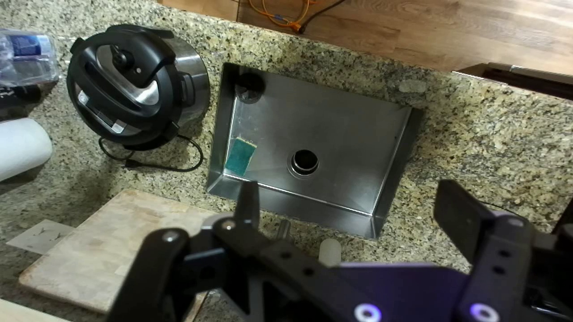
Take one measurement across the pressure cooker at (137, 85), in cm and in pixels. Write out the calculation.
True size ≈ 28.1 cm
Endpoints: (75, 108), (202, 62)
Apparent size = √((202 − 75)² + (108 − 62)²) = 135 px
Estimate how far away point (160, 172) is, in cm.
95.4
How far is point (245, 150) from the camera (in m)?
1.043
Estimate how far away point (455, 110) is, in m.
0.769
